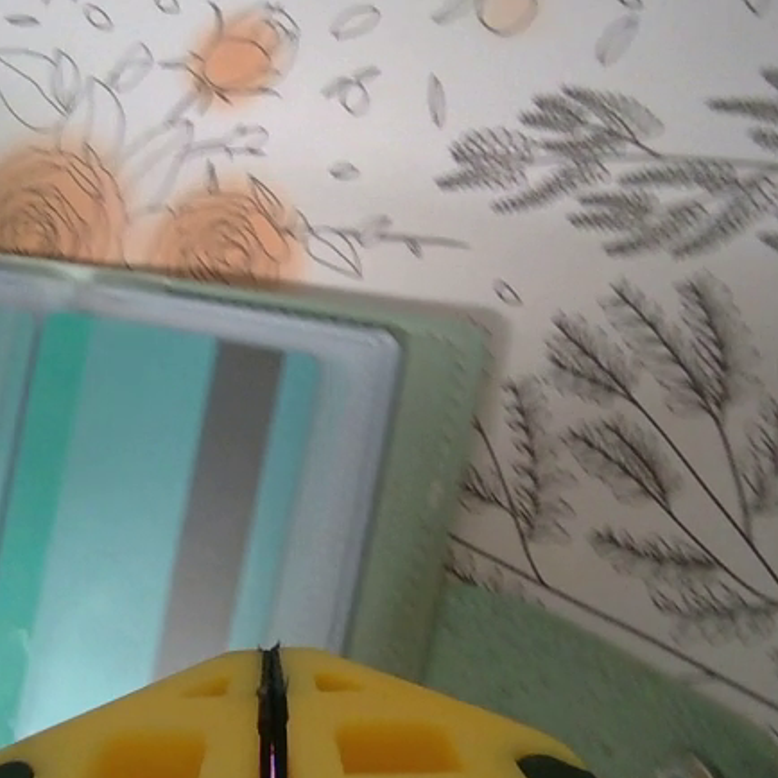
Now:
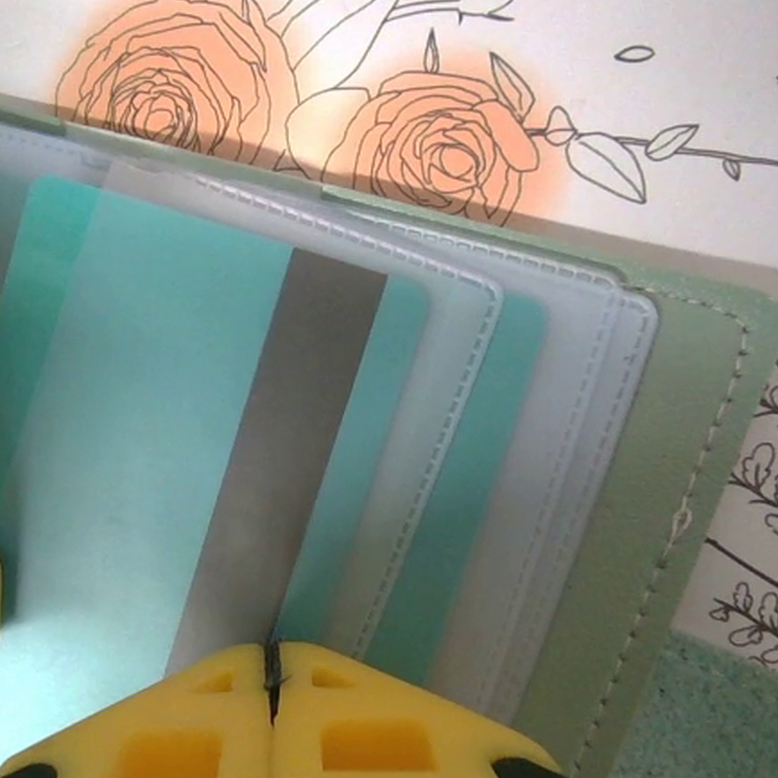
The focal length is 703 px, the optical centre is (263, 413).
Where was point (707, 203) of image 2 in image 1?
[400, 274]
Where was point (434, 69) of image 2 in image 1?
[215, 191]
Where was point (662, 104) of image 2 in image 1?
[365, 206]
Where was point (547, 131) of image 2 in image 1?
[292, 230]
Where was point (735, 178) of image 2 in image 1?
[417, 255]
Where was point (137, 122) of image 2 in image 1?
[19, 244]
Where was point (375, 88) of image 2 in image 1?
[177, 209]
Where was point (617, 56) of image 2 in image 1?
[332, 175]
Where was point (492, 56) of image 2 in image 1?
[251, 179]
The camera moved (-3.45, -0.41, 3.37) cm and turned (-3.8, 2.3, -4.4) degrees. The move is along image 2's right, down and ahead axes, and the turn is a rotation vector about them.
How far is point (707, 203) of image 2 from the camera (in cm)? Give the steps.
In image 1: (400, 274)
Lens distortion: small
Without the rotation = (400, 274) rotated by (3.8, -2.3, 4.4) degrees = (385, 236)
Shift in x = 385 - 707 = -322 px
Pixels from centre = 385 - 263 = 122 px
Depth = (focal length * move right - pixels from centre * move ahead) / shift = (703 * (-3.45) - 122 * 3.37) / (-322) = (-2425.35 - 411.14) / (-322) = -2836.49 / (-322) = 8.8 cm
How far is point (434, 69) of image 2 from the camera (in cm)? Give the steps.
In image 1: (215, 191)
Lens distortion: small
Without the rotation = (215, 191) rotated by (3.8, -2.3, 4.4) degrees = (205, 134)
Shift in x = 205 - 434 = -229 px
Pixels from centre = 205 - 263 = -58 px
Depth = (focal length * move right - pixels from centre * move ahead) / shift = (703 * (-3.45) - (-58) * 3.37) / (-229) = (-2425.35 - (-195.46)) / (-229) = -2229.89 / (-229) = 9.7 cm
